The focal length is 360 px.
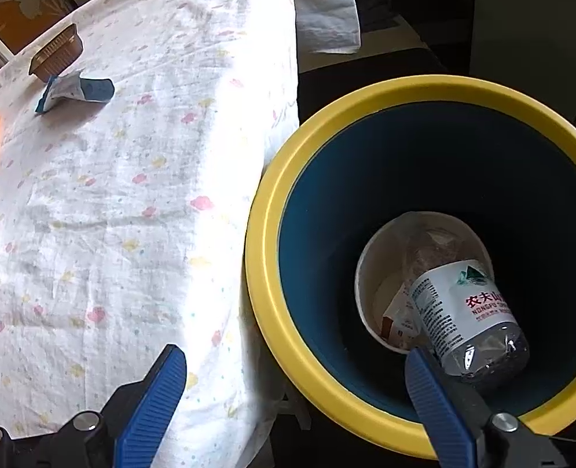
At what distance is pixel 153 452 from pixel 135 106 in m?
0.207

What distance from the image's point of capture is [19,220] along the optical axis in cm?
20.5

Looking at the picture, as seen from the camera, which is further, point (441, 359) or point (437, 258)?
point (437, 258)

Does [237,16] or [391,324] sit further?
[391,324]

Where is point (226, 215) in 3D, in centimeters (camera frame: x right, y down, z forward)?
(-2.9, -0.9, 16.4)

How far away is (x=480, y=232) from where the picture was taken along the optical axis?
0.291 m

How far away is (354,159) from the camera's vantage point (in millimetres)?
252

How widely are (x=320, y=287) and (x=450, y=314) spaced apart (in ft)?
0.334

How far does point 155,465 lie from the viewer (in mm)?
110

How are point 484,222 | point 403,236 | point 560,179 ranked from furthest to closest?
point 403,236, point 484,222, point 560,179

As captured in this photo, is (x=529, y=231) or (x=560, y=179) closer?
(x=560, y=179)

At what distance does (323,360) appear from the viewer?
0.571 feet

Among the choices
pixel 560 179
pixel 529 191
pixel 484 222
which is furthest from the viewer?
pixel 484 222

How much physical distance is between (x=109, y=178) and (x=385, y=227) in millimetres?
240

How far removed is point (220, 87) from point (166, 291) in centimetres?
12.2

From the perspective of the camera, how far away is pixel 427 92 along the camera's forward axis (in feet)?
0.711

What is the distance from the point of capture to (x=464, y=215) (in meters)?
0.297

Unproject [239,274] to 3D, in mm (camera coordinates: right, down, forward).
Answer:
(-24, 20, 176)

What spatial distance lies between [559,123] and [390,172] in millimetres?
141

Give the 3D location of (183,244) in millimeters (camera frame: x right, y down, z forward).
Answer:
(-46, 4, 150)

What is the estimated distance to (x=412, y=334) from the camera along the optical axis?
278mm

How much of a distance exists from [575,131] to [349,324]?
0.797 feet

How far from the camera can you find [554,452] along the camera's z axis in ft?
0.175
